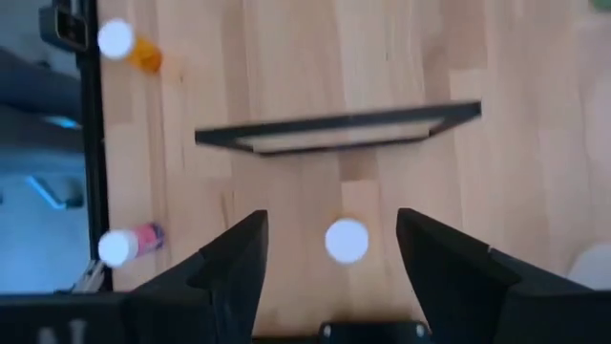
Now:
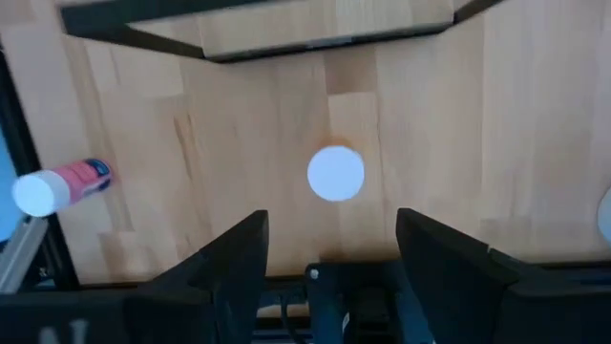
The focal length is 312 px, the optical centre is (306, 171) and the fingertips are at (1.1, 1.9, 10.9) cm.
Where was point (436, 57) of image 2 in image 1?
[421, 158]
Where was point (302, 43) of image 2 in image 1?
[323, 145]
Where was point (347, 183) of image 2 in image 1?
[354, 247]
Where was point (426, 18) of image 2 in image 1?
[410, 133]
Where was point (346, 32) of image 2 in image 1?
[354, 139]
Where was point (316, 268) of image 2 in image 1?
[329, 325]
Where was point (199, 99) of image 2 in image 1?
[242, 181]
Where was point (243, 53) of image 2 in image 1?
[280, 149]
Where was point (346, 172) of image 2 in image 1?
[354, 238]
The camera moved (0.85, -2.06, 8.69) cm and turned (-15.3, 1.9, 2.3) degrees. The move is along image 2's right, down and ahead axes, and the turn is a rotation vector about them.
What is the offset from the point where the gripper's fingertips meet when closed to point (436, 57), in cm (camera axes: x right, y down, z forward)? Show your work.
Match in image 1: (421, 158)
Lens distortion: small
Without the rotation = (421, 158) rotated by (15.3, -1.9, -2.3) degrees = (412, 68)
Parallax in x = 412 − 436 = -24 px
Pixels from centre = 412 − 306 = 106 px
Depth = (focal length × move right − pixels from centre × move ahead) / parallax = (312 × 0.85 − 106 × 8.69) / (-24) = (265.2 − 921.14) / (-24) = -655.94 / (-24) = 27.3 cm
Right of the camera ≈ 11.6 cm
Down from the camera ≈ -10.0 cm
From the fingertips = (right, down, depth) − fingertips = (11.6, -10.0, 27.3) − (1.1, 1.9, 10.9) = (10.5, -11.9, 16.4) cm
Would the fingertips close on that exact spot? no
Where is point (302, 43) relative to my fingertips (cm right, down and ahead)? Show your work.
Match in image 1: (323, 145)
Lens distortion: small
Without the rotation = (323, 145) rotated by (15.3, -1.9, -2.3) degrees = (310, 57)
Parallax in y = 57 − 43 = 14 px
Pixels from centre = 57 − 171 = -114 px
Depth = (focal length × move down − pixels from centre × move ahead) / parallax = (312 × (-2.06) − (-114) × 8.69) / 14 = (-642.72 − (-990.66)) / 14 = 347.94 / 14 = 24.9 cm
Right of the camera = (x − centre x) × depth / focal length = (302 − 306) × 24.9 / 312 = -0.3 cm
Down from the camera = (y − centre y) × depth / focal length = (43 − 171) × 24.9 / 312 = -10.2 cm
From the fingertips = (right, down, depth) − fingertips = (-0.3, -10.2, 24.9) − (1.1, 1.9, 10.9) = (-1.4, -12.1, 14.0) cm
Would the fingertips close on that exact spot? no
